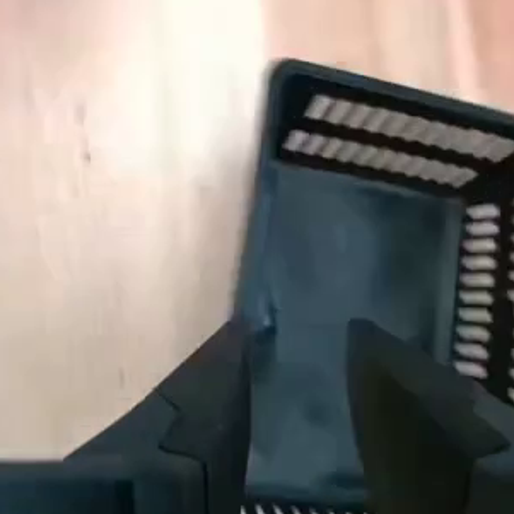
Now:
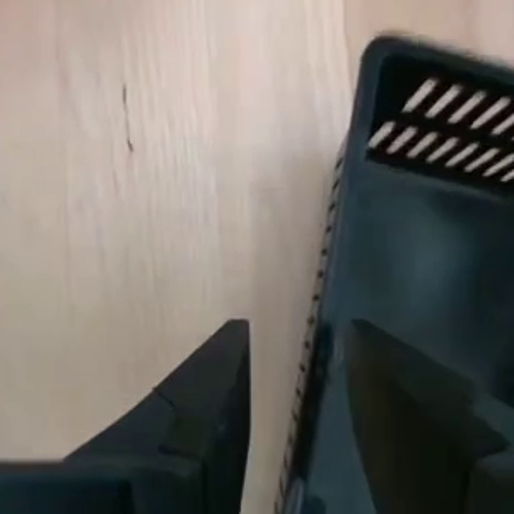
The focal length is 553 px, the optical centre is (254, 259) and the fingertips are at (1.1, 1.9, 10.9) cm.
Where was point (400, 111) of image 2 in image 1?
[306, 120]
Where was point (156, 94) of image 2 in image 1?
[109, 111]
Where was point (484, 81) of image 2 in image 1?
[371, 94]
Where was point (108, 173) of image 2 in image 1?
[68, 182]
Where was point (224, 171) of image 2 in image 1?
[167, 174]
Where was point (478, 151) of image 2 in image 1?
[380, 151]
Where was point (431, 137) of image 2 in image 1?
[336, 141]
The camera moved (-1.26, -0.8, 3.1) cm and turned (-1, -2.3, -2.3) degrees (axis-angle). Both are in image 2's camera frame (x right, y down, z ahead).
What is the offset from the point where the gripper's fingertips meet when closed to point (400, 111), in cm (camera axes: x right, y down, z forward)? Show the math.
In image 1: (306, 120)
Lens distortion: small
Without the rotation = (306, 120) rotated by (1, 2.3, 2.3) degrees = (335, 112)
Shift in x = 335 − 400 = -65 px
Pixels from centre = 335 − 254 = 81 px
Depth = (focal length × move right − pixels from centre × move ahead) ÷ shift = (553 × (-1.26) − 81 × 3.1) ÷ (-65) = (-696.78 − 251.1) ÷ (-65) = -947.88 ÷ (-65) = 14.6 cm
Right of the camera = (x − centre x) × depth ÷ focal length = (400 − 254) × 14.6 ÷ 553 = 3.9 cm
Down from the camera = (y − centre y) × depth ÷ focal length = (111 − 259) × 14.6 ÷ 553 = -3.9 cm
From the fingertips = (right, down, depth) − fingertips = (3.9, -3.9, 14.6) − (1.1, 1.9, 10.9) = (2.8, -5.8, 3.7) cm
Between the fingers? no
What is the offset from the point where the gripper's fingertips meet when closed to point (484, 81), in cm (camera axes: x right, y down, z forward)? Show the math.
In image 1: (371, 94)
Lens distortion: small
Without the rotation = (371, 94) rotated by (1, 2.3, 2.3) degrees = (402, 87)
Shift in x = 402 − 484 = -82 px
Pixels from centre = 402 − 254 = 148 px
Depth = (focal length × move right − pixels from centre × move ahead) ÷ shift = (553 × (-1.26) − 148 × 3.1) ÷ (-82) = (-696.78 − 458.8) ÷ (-82) = -1155.58 ÷ (-82) = 14.1 cm
Right of the camera = (x − centre x) × depth ÷ focal length = (484 − 254) × 14.1 ÷ 553 = 5.9 cm
Down from the camera = (y − centre y) × depth ÷ focal length = (81 − 259) × 14.1 ÷ 553 = -4.5 cm
From the fingertips = (right, down, depth) − fingertips = (5.9, -4.5, 14.1) − (1.1, 1.9, 10.9) = (4.8, -6.4, 3.2) cm
Between the fingers? no
